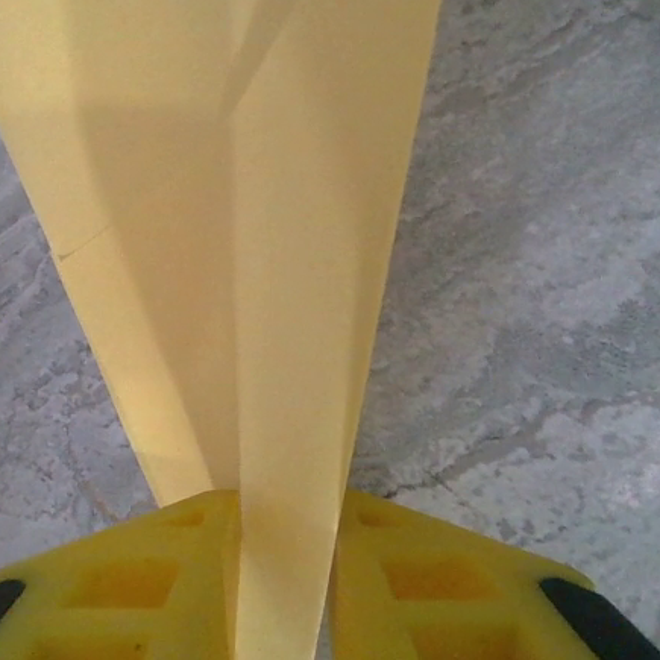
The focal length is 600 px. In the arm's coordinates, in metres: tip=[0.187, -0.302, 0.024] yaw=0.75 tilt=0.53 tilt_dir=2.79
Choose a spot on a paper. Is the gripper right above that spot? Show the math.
Paper: at (204, 97)
Spot straight below the gripper: (278, 523)
Offset right in the picture ≈ -0.012 m
Offset up in the picture ≈ 0.068 m
Picture right, in the arm's axes = (cos(yaw), sin(yaw)) = (cos(0.75), sin(0.75)) = (0.732, 0.682)
Picture up, in the arm's axes = (-sin(yaw), cos(yaw)) = (-0.682, 0.732)
Move = offset right × picture right + offset up × picture up = -0.012 × (0.732, 0.682) + 0.068 × (-0.682, 0.732) = (-0.055, 0.042) m
New position = tip + move = (0.187, -0.302) + (-0.055, 0.042) = (0.132, -0.260) m
Distance to move = √((-0.055)² + 0.042²) = 0.069 m
Lined up (within 0.02 m)? 0.069 ≥ 0.02, so no
